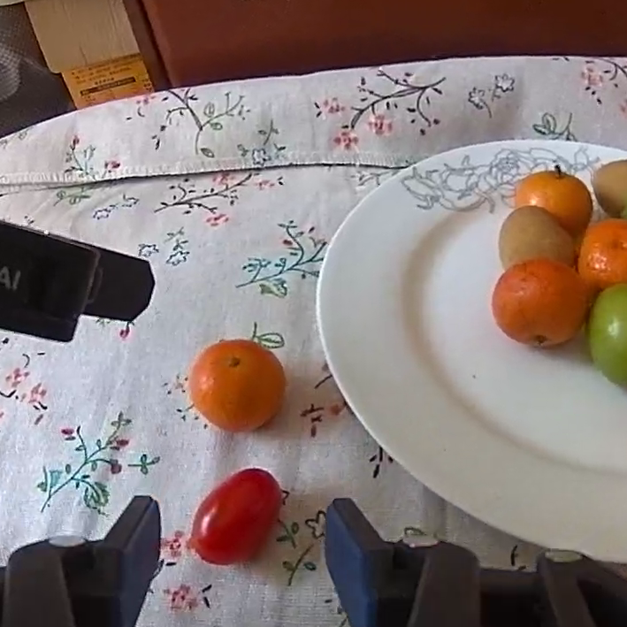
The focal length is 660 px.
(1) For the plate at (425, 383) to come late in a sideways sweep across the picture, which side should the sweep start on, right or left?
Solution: left
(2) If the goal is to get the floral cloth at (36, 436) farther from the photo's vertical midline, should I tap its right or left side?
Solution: right
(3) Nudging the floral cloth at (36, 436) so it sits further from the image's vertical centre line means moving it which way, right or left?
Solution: left
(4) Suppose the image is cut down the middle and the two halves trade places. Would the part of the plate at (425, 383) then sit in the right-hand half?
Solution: no
